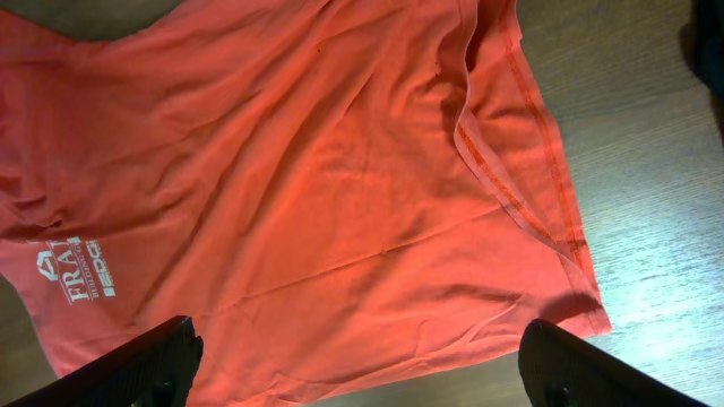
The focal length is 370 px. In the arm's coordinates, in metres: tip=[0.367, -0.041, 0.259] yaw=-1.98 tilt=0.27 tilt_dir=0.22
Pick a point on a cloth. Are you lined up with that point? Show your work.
Cloth: at (285, 176)
Where the gripper would land: (405, 183)
Error right in the image ~ -0.118 m
Error up in the image ~ 0.003 m
Image right, in the arm's axes = (cos(yaw), sin(yaw)) = (cos(-1.98), sin(-1.98)) = (-0.398, -0.917)
Image up, in the arm's axes = (-sin(yaw), cos(yaw)) = (0.917, -0.398)
Move = error right * image right + error up * image up = -0.118 * (-0.398, -0.917) + 0.003 * (0.917, -0.398) = (0.050, 0.107) m
Target = tip + move = (0.367, -0.041) + (0.050, 0.107) = (0.417, 0.066) m
Distance to move = sqrt(0.050**2 + 0.107**2) = 0.118 m
Lined up (within 0.02 m)? 0.118 >= 0.02, so no
